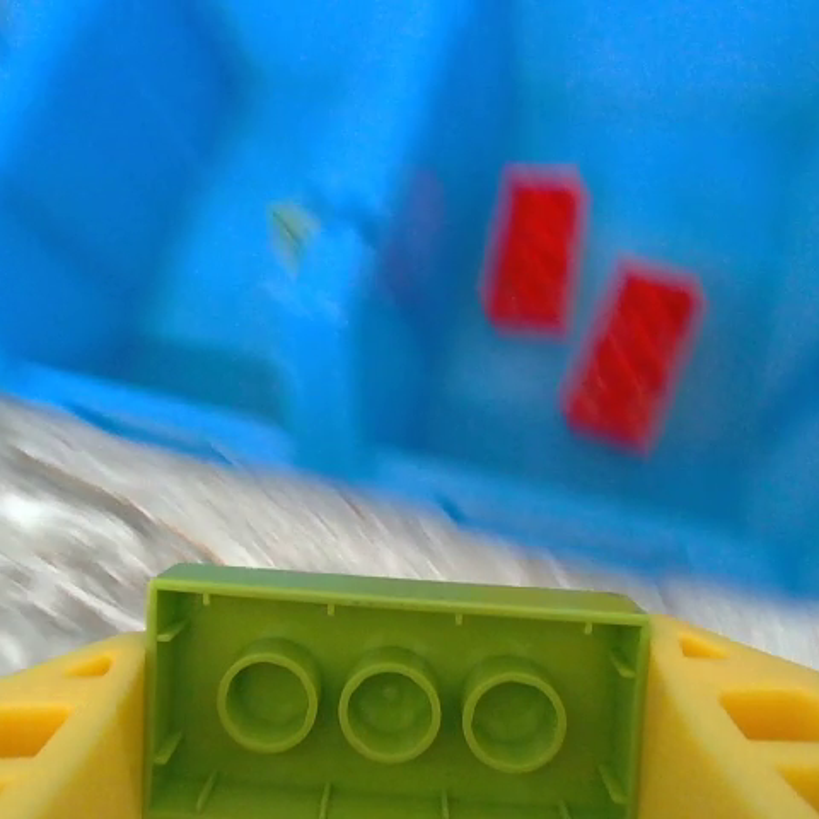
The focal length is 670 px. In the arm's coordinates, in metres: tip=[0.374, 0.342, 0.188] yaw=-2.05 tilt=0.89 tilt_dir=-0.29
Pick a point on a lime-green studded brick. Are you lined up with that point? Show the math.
Lime-green studded brick: at (391, 700)
Spot straight below the gripper: (385, 662)
Gap right in the picture: about 0.004 m
Gap up in the picture: about -0.005 m
Picture right, in the arm's axes = (cos(yaw), sin(yaw)) = (cos(-2.05), sin(-2.05)) = (-0.461, -0.887)
Picture up, in the arm's axes = (-sin(yaw), cos(yaw)) = (0.887, -0.461)
Move = gap right * picture right + gap up * picture up = 0.004 * (-0.461, -0.887) + (-0.005) * (0.887, -0.461) = (-0.006, -0.001) m
New position = tip + move = (0.374, 0.342) + (-0.006, -0.001) = (0.368, 0.341) m
Length of the move = sqrt((-0.006)^2 + (-0.001)^2) = 0.006 m
Lined up (within 0.02 m)? 0.006 < 0.02, so yes
